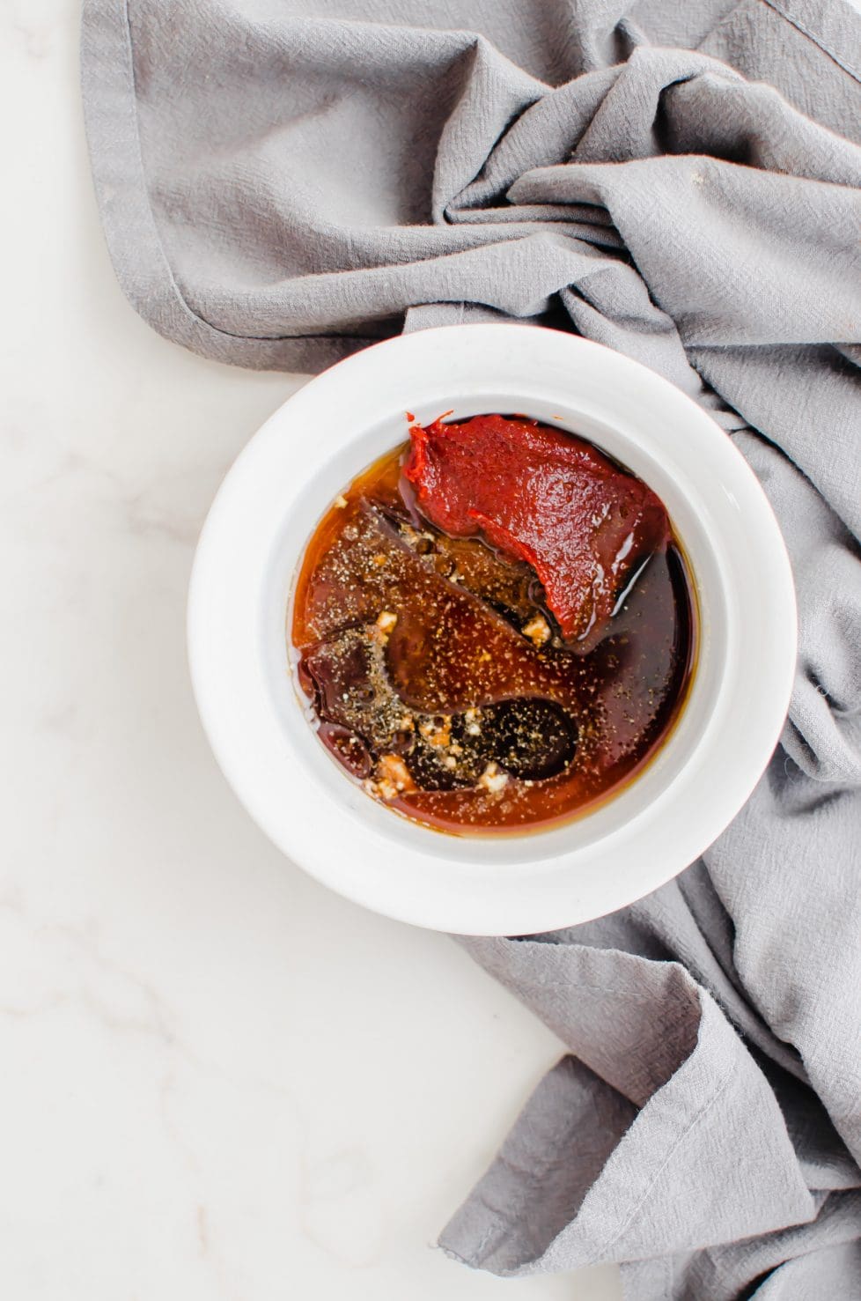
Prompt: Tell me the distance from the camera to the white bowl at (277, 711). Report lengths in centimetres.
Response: Around 38.6 centimeters.

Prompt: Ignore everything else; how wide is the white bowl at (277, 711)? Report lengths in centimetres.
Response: Around 15.4 centimeters.

